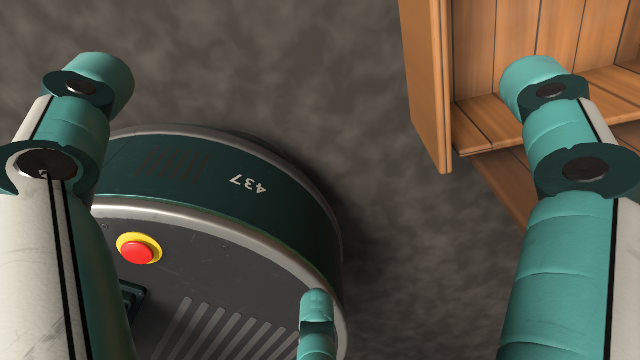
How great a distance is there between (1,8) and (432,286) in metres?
0.925

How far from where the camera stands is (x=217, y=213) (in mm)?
359

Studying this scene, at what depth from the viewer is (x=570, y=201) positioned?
0.064 m

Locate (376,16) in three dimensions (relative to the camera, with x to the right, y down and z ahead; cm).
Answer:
(7.8, -22.5, 45.1)

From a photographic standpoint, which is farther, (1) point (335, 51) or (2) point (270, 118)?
(2) point (270, 118)

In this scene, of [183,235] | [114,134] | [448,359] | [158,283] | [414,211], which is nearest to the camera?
[183,235]

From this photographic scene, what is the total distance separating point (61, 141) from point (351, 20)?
0.447 metres

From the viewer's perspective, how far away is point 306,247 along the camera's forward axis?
41.7cm

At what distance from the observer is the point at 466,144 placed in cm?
36.2

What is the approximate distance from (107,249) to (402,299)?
846mm

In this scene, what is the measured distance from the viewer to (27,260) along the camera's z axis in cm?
5.3

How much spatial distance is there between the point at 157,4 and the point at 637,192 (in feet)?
1.733

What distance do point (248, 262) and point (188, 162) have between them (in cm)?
14.6

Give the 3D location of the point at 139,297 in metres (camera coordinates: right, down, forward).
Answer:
(-0.218, 0.142, 0.396)

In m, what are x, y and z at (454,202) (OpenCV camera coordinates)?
(0.264, 0.044, 0.642)

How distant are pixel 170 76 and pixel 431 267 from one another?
653 mm

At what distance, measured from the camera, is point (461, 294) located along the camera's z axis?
81.1 centimetres

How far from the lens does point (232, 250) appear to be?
0.360 metres

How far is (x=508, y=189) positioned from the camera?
0.326 meters

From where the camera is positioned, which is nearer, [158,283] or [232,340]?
[158,283]

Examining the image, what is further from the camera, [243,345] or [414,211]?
[414,211]

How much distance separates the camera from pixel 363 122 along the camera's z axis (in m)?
0.543

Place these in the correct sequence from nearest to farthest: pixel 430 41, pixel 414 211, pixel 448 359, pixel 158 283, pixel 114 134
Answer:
pixel 430 41, pixel 158 283, pixel 114 134, pixel 414 211, pixel 448 359
